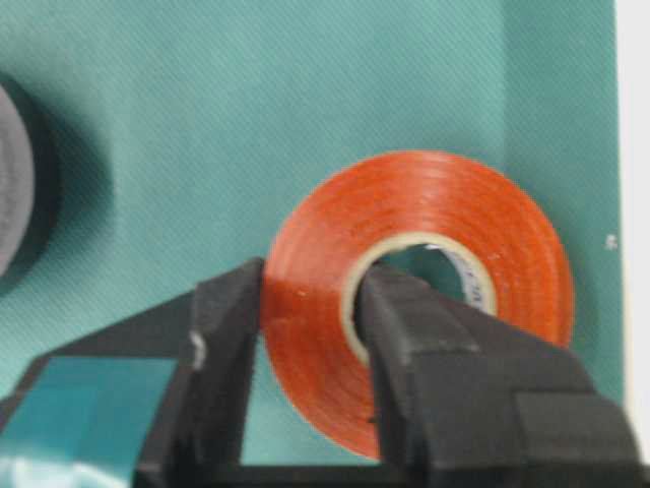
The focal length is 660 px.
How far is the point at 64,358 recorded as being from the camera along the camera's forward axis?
87mm

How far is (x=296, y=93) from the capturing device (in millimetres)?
170

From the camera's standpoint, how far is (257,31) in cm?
16.9

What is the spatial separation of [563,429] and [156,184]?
0.121 m

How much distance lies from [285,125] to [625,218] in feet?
0.304

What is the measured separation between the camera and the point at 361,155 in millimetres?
171

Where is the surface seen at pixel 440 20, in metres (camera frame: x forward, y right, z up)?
(0.171, 0.031, 0.060)

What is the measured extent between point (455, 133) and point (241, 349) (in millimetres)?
84

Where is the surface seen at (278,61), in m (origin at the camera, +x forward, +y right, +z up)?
(0.169, -0.011, 0.049)

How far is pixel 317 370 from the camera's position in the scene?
0.151 m

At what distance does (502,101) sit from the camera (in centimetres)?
17.2

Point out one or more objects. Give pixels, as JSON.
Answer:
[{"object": "red-orange roll", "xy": [427, 276]}]

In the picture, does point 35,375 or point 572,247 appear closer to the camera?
point 35,375

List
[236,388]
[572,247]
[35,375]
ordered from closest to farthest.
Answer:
1. [35,375]
2. [236,388]
3. [572,247]

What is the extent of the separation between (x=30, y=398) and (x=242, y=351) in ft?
0.172

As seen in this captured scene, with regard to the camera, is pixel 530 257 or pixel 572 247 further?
pixel 572 247

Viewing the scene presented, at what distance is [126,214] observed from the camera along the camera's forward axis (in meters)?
0.169

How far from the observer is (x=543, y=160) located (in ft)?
0.566
